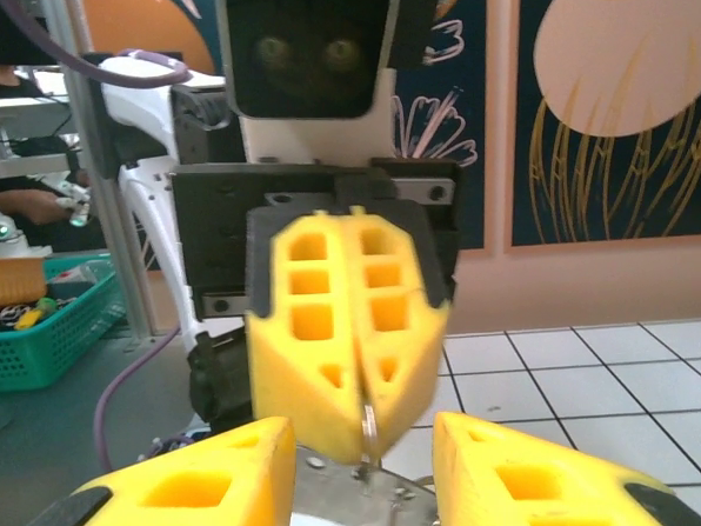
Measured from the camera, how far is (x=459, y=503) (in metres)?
0.072

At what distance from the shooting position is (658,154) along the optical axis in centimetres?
69.1

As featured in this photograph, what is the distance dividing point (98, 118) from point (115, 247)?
0.348 m

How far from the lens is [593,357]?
0.622m

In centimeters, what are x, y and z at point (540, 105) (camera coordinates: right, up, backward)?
(27.7, 23.0, -67.4)

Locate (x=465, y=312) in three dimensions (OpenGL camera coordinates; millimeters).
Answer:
(193, -83, -780)

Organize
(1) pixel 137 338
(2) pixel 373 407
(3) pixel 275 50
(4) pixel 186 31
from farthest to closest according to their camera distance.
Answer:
(1) pixel 137 338 > (4) pixel 186 31 > (3) pixel 275 50 > (2) pixel 373 407

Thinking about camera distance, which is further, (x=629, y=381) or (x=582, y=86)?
(x=582, y=86)

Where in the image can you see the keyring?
(369, 430)

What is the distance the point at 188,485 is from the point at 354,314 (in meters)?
0.054

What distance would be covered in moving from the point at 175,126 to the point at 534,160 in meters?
0.570

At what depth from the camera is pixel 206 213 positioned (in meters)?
0.148

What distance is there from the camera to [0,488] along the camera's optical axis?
48.1cm

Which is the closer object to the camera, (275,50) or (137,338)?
(275,50)

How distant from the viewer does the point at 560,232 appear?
0.732m

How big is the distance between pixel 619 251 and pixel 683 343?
0.554 feet

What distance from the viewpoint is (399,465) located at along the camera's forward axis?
46.8 cm

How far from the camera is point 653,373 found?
577mm
